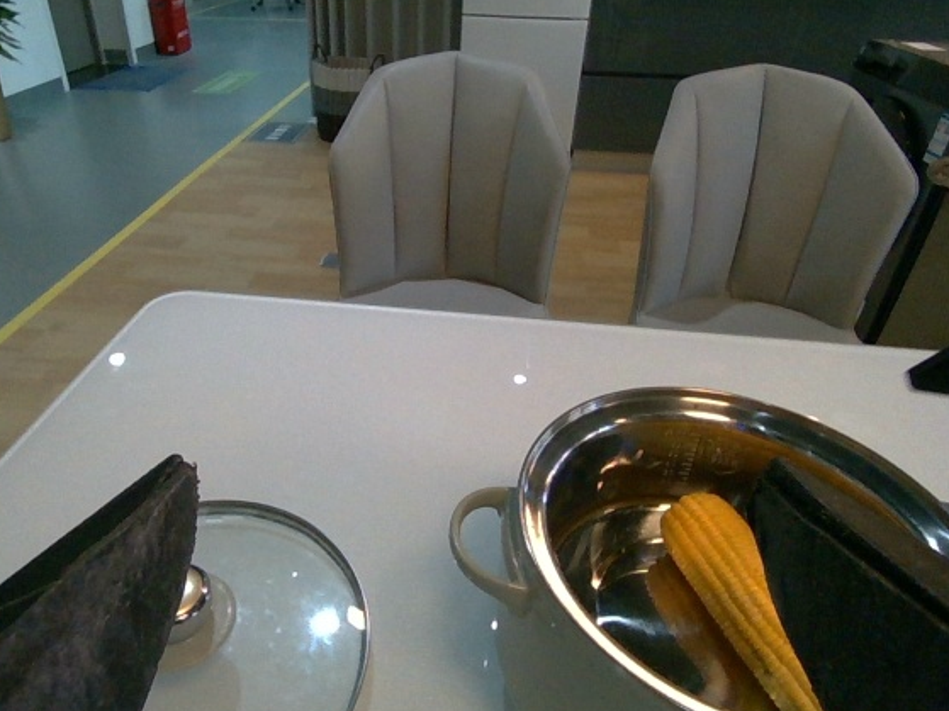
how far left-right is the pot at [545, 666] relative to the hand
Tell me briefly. Best guess: 6.1 centimetres right.
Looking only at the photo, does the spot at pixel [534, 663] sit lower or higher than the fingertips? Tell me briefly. The spot at pixel [534, 663] is lower in the photo.
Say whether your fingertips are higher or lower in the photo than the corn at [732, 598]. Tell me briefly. The fingertips are higher in the photo.
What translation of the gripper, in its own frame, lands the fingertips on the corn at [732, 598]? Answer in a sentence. Move the gripper 18.1 centimetres right, 25.9 centimetres down and 18.5 centimetres forward.
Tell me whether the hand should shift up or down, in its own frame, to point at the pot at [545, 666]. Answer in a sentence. In the gripper frame, the vertical direction toward the pot at [545, 666] is down.
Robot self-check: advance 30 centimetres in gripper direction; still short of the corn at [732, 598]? no
